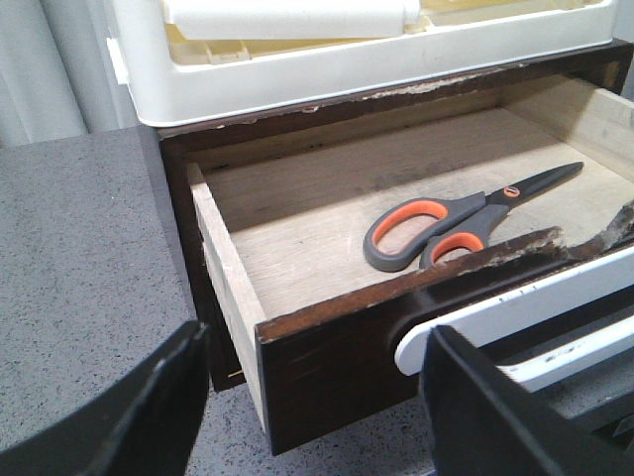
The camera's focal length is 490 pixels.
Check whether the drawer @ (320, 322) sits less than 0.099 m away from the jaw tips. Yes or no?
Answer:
Yes
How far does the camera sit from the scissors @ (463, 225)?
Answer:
Roughly 0.30 m
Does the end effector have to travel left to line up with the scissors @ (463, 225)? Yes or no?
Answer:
No
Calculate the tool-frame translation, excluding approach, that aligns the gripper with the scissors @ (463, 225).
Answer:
Right: 0.09 m; down: 0.04 m
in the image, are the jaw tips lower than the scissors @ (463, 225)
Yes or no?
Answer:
Yes
